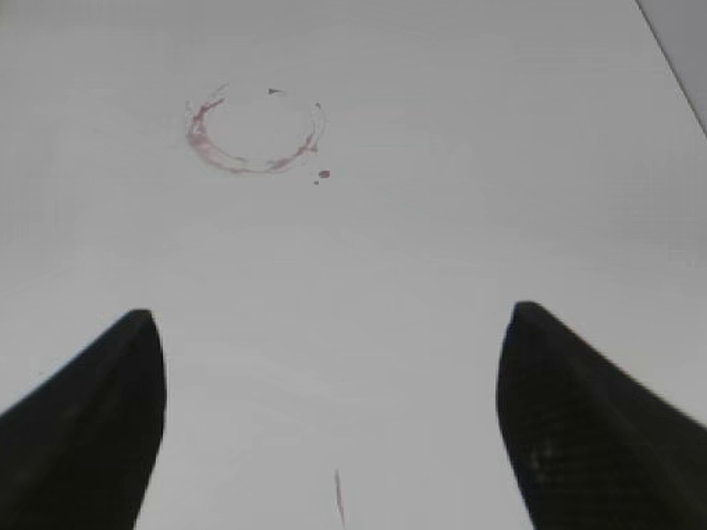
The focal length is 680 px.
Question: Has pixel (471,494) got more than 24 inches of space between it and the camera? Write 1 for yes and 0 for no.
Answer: 0

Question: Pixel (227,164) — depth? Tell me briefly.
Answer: Along the camera's viewing axis, pixel (227,164) is 16.7 inches out.

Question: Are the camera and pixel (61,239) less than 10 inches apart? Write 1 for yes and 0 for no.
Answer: 0

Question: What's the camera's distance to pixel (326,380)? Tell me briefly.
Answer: The image puts pixel (326,380) at a depth of 13.7 inches.

